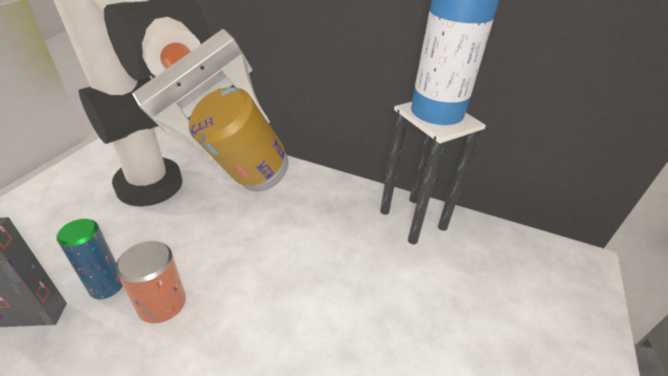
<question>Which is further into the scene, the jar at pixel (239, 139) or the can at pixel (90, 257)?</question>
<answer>the can</answer>
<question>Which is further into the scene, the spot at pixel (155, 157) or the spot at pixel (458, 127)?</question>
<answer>the spot at pixel (155, 157)</answer>
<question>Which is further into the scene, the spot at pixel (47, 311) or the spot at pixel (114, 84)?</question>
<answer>the spot at pixel (114, 84)</answer>
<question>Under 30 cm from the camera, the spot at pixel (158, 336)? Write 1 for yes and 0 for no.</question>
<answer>0</answer>
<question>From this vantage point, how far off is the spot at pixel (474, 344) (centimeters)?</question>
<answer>59.6 cm</answer>
